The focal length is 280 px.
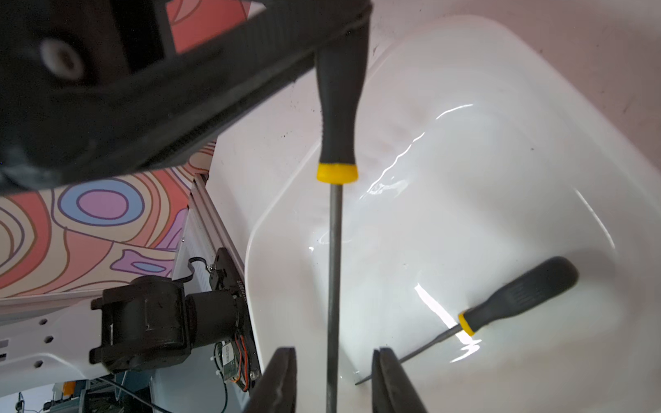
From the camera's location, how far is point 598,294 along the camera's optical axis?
12.5 cm

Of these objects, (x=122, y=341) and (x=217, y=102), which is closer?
(x=217, y=102)

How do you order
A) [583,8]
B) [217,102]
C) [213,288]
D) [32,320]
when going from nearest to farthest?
[217,102], [583,8], [32,320], [213,288]

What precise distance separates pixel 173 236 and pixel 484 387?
656 millimetres

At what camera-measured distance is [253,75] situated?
0.07 meters

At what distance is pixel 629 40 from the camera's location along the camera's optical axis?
12.5 centimetres

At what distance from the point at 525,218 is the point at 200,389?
0.55m

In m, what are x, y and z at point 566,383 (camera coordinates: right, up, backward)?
(0.117, -0.082, -0.132)

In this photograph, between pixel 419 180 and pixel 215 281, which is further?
pixel 215 281

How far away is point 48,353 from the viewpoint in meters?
0.26

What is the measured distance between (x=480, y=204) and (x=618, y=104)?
74 millimetres

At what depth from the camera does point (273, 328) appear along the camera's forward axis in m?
0.24

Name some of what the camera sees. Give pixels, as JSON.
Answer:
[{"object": "file", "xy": [332, 260]}]

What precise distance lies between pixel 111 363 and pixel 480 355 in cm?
33.4

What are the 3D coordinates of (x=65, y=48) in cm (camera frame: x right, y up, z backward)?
(-5.4, 3.0, -5.8)

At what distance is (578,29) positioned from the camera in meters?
0.14

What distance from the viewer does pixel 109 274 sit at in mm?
603

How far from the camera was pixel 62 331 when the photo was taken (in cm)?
26.7
